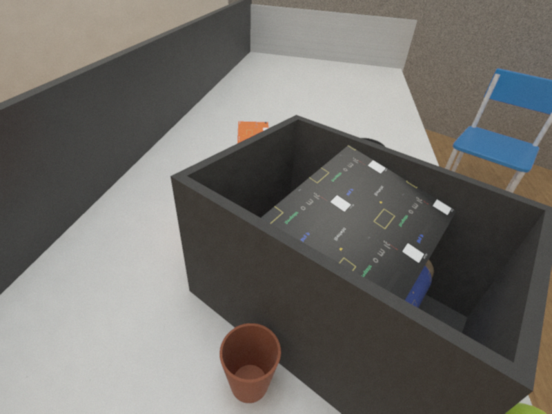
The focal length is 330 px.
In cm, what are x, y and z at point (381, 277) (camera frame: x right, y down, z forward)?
(11.1, 7.4, 34.7)

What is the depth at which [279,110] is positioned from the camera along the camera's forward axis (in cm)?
112.8

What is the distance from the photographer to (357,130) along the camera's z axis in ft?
3.413

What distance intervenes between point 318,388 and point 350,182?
10.30 inches

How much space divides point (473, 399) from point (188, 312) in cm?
37.6

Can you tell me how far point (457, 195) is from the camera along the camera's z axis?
17.34 inches

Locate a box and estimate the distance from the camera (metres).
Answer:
(365, 220), 0.395 metres

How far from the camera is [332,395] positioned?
396 millimetres

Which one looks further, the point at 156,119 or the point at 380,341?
the point at 156,119

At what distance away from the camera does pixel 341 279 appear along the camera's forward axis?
28.9 centimetres

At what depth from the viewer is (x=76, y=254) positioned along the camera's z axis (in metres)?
0.576

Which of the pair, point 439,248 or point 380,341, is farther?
point 439,248

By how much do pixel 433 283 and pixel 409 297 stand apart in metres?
0.159

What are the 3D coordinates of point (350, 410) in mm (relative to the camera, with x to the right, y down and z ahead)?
(87, 237, 385)

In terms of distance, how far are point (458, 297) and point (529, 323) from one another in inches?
10.49

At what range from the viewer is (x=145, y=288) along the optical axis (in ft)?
1.736

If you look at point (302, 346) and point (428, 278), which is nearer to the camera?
point (302, 346)

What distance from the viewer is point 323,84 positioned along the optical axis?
1.373 meters

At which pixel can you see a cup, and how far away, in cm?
(250,360), 43.5 cm
